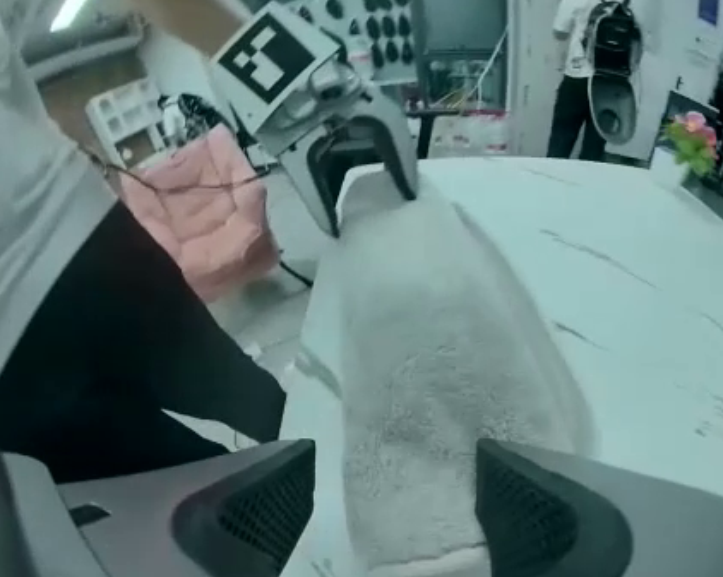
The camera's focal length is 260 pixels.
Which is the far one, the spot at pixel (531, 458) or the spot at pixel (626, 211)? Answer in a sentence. When the spot at pixel (531, 458) and the spot at pixel (626, 211) are compared by camera distance, the farther is the spot at pixel (626, 211).
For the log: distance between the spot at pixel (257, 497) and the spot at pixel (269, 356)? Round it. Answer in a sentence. The spot at pixel (257, 497) and the spot at pixel (269, 356) sit about 115 centimetres from each other.
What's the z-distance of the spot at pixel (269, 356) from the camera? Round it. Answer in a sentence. From the viewpoint of this photo, the spot at pixel (269, 356) is 112 centimetres away.
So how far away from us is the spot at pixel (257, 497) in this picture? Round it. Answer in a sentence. The z-distance from the camera to the spot at pixel (257, 497) is 6 centimetres.
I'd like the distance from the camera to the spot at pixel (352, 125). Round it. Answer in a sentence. The spot at pixel (352, 125) sits 22 centimetres from the camera.
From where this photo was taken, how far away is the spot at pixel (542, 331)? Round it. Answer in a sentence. The distance from the camera to the spot at pixel (542, 331) is 16 centimetres.
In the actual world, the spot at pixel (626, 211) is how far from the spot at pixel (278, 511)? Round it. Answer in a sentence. Measured in 3D, the distance from the spot at pixel (626, 211) to the spot at pixel (278, 511) is 46 centimetres.
